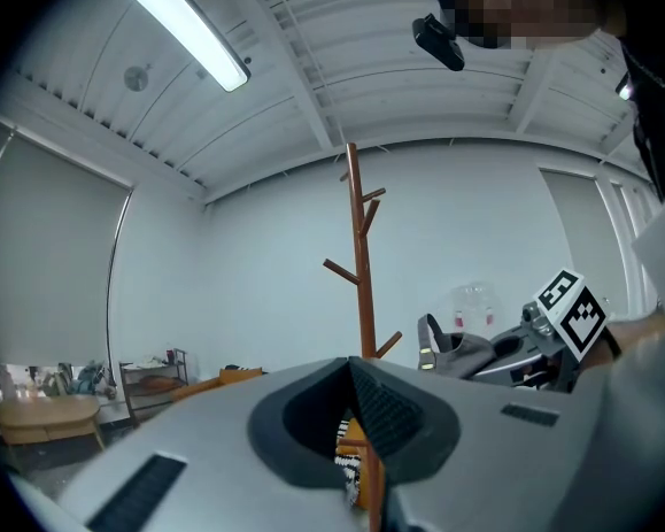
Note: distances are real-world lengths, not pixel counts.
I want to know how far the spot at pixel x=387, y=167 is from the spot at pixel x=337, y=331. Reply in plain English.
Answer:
Around 1.56 m, point to point.
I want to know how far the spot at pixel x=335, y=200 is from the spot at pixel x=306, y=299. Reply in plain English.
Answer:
Around 0.95 m, point to point.
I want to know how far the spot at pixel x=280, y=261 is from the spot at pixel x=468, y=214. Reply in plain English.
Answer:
Around 1.71 m, point to point.
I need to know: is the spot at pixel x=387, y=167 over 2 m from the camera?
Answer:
nope
